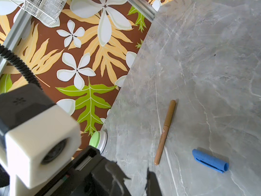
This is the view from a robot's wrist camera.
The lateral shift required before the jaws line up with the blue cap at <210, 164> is 0.13 m right.
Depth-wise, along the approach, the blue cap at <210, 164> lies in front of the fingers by 0.12 m.
